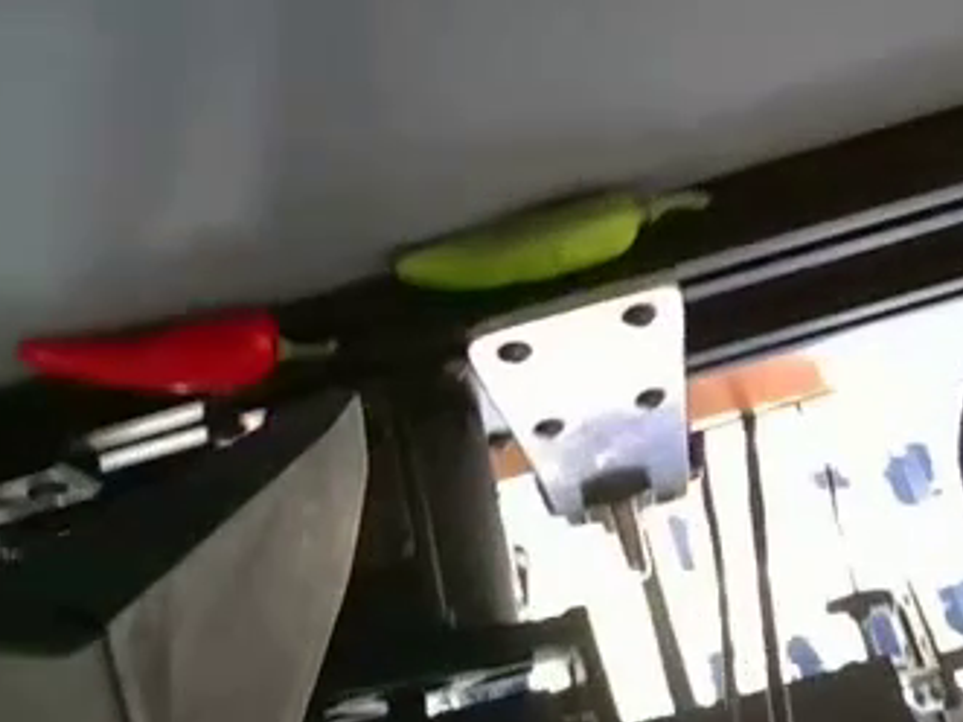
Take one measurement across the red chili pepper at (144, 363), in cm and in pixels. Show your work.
True span ~ 5.4 cm
Endpoints: (50, 375), (296, 345)
Span in the image = sqrt((296 - 50)**2 + (375 - 345)**2) = 248 px
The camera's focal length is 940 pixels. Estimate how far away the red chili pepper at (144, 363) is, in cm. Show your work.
Depth = focal length * true span / span in the image = 940 * 5.4 / 248 = 20.5 cm
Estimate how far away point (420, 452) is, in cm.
21.5
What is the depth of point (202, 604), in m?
0.071
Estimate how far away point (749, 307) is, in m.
0.258
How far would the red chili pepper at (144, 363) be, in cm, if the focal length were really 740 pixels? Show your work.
Depth = focal length * true span / span in the image = 740 * 5.4 / 248 = 16.1 cm
